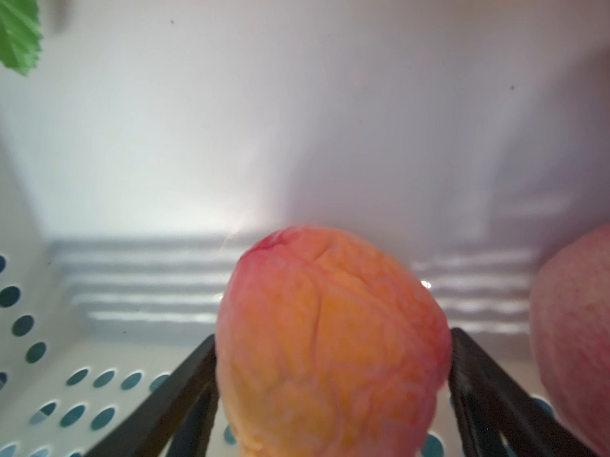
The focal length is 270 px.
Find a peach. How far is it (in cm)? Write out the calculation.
Location: (333, 337)
Opposite edges: (216, 341), (451, 341)
Size in the image = 451 - 216 = 235 px
Real size ~ 6.6 cm
Distance = focal length * real size / size in the image = 270 * 6.6 / 235 = 7.6 cm
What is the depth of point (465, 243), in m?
0.109
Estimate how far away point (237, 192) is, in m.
0.113
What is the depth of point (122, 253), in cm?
13.1
